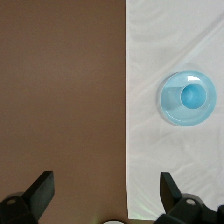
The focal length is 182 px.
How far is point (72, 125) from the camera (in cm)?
63.3
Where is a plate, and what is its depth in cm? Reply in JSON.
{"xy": [174, 112], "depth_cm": 61.0}
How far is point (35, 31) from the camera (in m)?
0.587
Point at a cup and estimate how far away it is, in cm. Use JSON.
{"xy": [193, 95], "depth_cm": 59.5}
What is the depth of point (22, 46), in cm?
59.6
